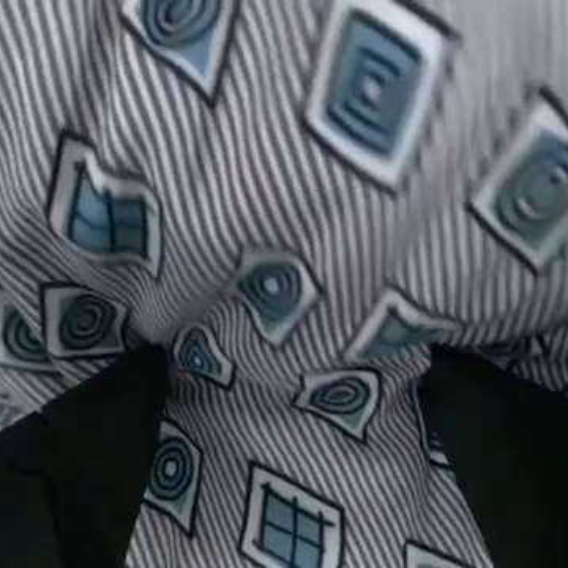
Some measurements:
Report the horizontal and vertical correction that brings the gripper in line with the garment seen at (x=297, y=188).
0.1 in to the left and 1.6 in up to line up with the garment.
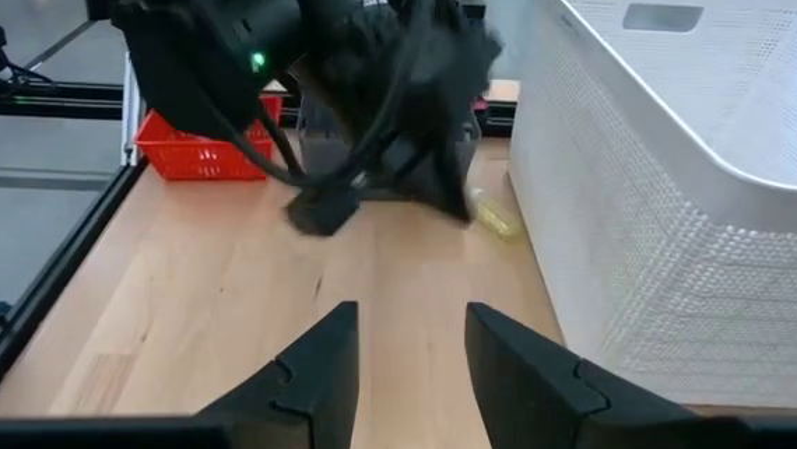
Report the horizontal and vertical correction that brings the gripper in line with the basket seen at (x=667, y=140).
5.4 in to the right and 1.0 in up to line up with the basket seen at (x=667, y=140).
